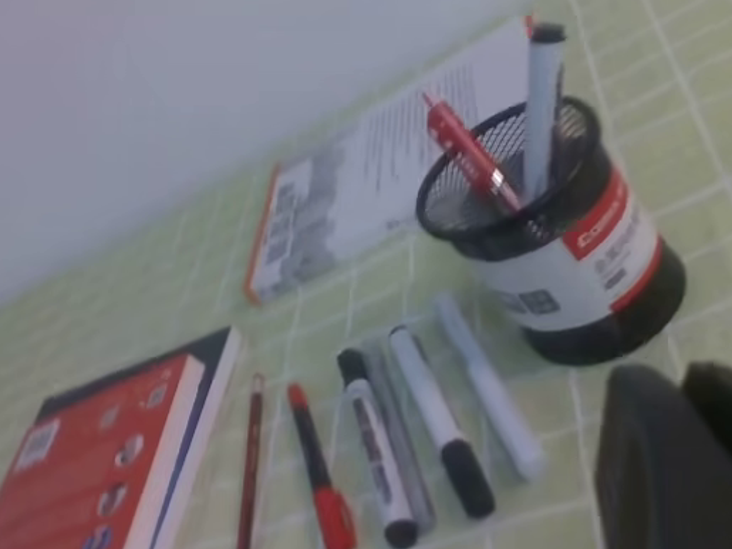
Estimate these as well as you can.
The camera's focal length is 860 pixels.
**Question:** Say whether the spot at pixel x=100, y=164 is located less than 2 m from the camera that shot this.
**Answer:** Yep

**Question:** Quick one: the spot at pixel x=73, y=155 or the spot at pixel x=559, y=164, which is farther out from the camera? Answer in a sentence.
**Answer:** Of the two, the spot at pixel x=559, y=164 and the spot at pixel x=73, y=155, the farther is the spot at pixel x=73, y=155.

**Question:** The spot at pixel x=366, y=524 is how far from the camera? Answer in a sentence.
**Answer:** Relative to the camera, the spot at pixel x=366, y=524 sits at a depth of 0.419 m.

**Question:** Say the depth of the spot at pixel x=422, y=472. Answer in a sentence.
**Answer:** From the lens, the spot at pixel x=422, y=472 is about 0.419 m away.

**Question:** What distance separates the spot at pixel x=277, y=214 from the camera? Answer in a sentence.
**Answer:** Along the camera's viewing axis, the spot at pixel x=277, y=214 is 0.696 m out.

